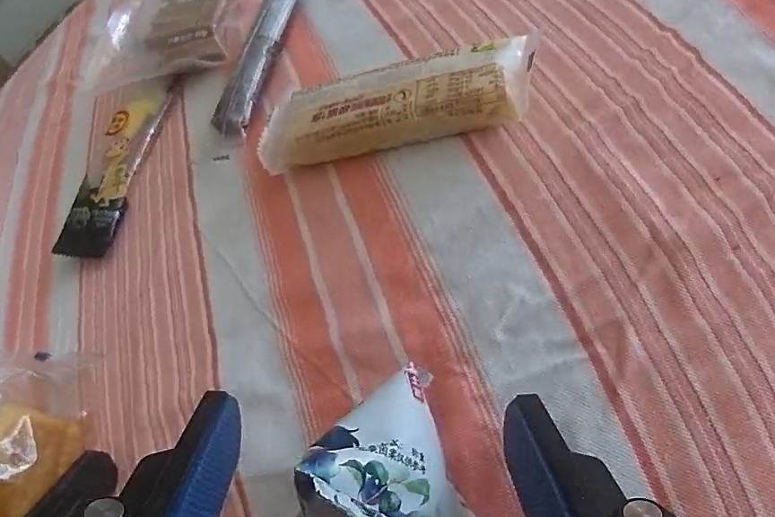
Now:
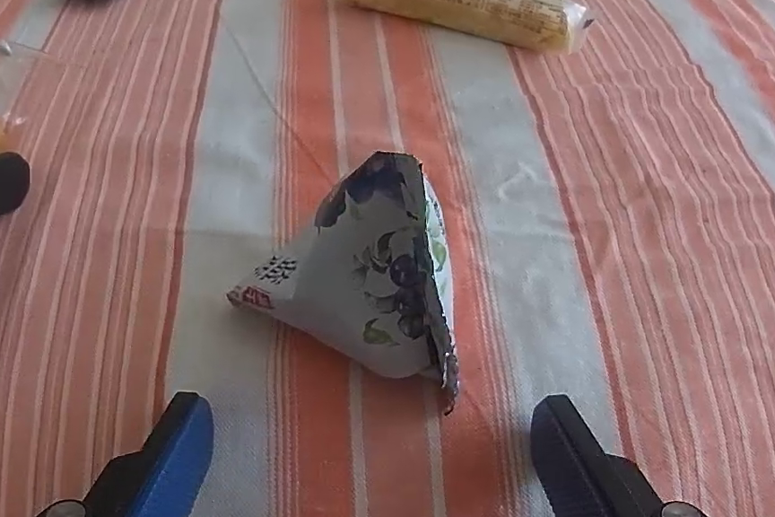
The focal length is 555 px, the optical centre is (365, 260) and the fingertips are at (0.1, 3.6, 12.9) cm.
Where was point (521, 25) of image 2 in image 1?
[459, 113]
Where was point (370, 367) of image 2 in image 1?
out of view
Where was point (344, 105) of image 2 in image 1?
[330, 294]
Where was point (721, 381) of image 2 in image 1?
out of view
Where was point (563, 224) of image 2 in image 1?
[573, 342]
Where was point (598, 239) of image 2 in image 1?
[615, 342]
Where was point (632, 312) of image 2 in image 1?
[671, 414]
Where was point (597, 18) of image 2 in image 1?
[544, 36]
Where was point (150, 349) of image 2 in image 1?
out of view
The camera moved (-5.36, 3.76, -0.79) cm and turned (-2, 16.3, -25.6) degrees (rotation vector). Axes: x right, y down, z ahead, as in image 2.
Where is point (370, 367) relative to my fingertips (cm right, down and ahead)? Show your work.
Match in image 1: out of view, so can't triangulate
Depth by eye ≈ 11.8 cm
Right of the camera = (x − centre x) × depth ÷ focal length = (370 − 365) × 11.8 ÷ 555 = 0.1 cm
Down from the camera = (y − centre y) × depth ÷ focal length = (367 − 260) × 11.8 ÷ 555 = 2.3 cm
Offset = (right, down, depth) − fingertips = (0.1, 2.3, 11.8) − (0.1, 3.6, 12.9) = (0.0, -1.3, -1.1) cm
Between the fingers? maybe
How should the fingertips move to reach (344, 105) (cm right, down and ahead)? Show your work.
Match in image 1: (330, 294)
Lens distortion: small
With the camera's turn undone = (330, 294) rotated by (2, -16.3, 25.6) degrees = (162, 221)
Shift in x = 162 − 344 = -182 px
Pixels from centre = 162 − 365 = -203 px
Depth = (focal length × move right − pixels from centre × move ahead) ÷ shift = (555 × (-5.36) − (-203) × (-0.79)) ÷ (-182) = (-2974.8 − 160.37) ÷ (-182) = -3135.17 ÷ (-182) = 17.2 cm
Right of the camera = (x − centre x) × depth ÷ focal length = (344 − 365) × 17.2 ÷ 555 = -0.7 cm
Down from the camera = (y − centre y) × depth ÷ focal length = (105 − 260) × 17.2 ÷ 555 = -4.8 cm
Offset = (right, down, depth) − fingertips = (-0.7, -4.8, 17.2) − (0.1, 3.6, 12.9) = (-0.8, -8.4, 4.3) cm
Between the fingers? no
